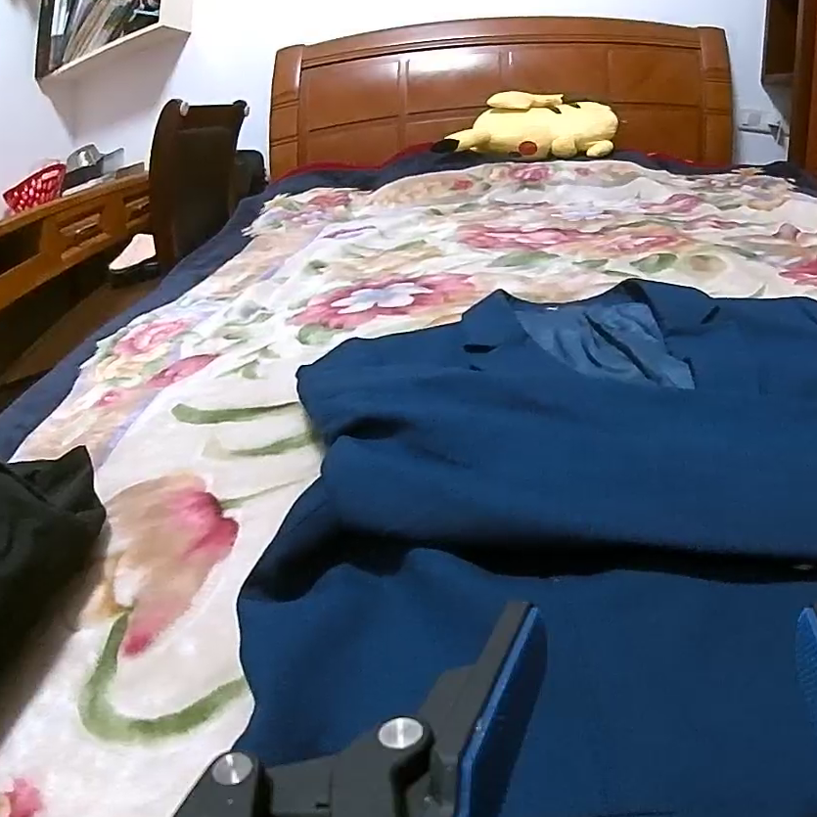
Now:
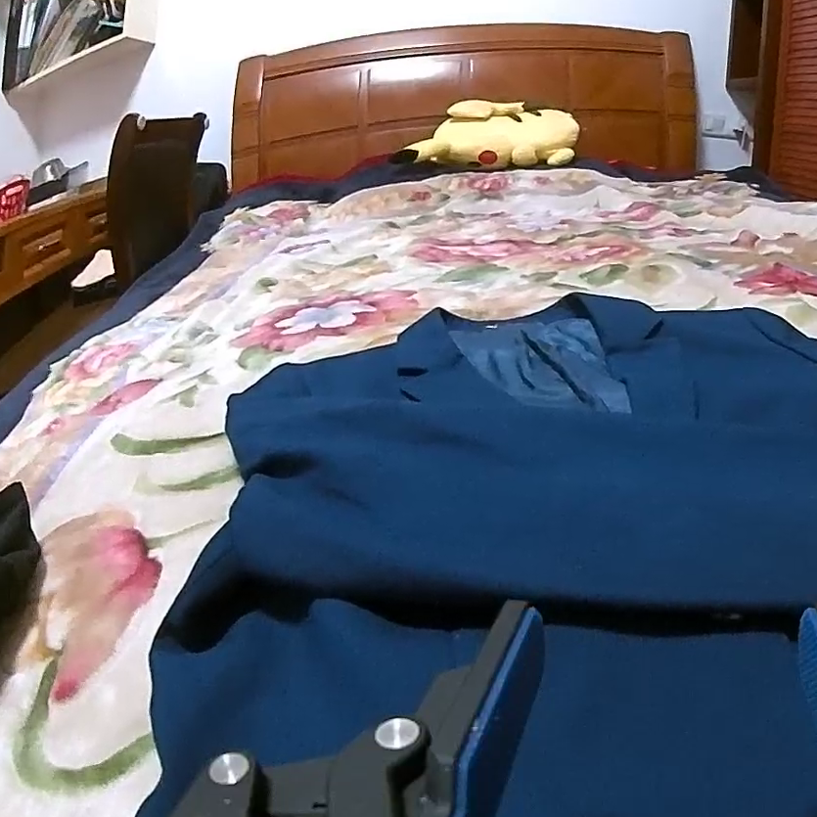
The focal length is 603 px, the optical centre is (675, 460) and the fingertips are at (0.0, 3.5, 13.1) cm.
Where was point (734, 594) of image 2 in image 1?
[805, 545]
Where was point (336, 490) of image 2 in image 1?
[430, 450]
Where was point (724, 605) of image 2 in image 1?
[794, 555]
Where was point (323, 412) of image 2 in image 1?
[410, 378]
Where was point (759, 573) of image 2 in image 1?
out of view
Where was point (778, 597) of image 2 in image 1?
out of view
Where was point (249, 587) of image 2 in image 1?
[346, 538]
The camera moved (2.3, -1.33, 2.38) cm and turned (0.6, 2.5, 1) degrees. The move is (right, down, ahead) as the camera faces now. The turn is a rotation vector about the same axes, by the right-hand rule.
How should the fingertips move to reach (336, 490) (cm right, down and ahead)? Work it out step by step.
Same point in image 1: (430, 450)
Lens distortion: too large to triangulate
Depth ≈ 23.2 cm
Right of the camera ≈ -14.8 cm
Down from the camera ≈ 1.3 cm
From the fingertips = (right, down, depth) - fingertips = (-14.8, 1.3, 23.2) - (0.0, 3.5, 13.1) = (-14.8, -2.2, 10.1) cm
Is that point where the fingertips would close? no
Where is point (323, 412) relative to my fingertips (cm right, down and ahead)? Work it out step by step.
Same point in image 1: (410, 378)
Lens distortion: too large to triangulate
Depth ≈ 27.5 cm
Right of the camera ≈ -18.4 cm
Down from the camera ≈ -2.5 cm
From the fingertips = (right, down, depth) - fingertips = (-18.4, -2.5, 27.5) - (0.0, 3.5, 13.1) = (-18.4, -6.0, 14.4) cm
Is that point where the fingertips would close? no
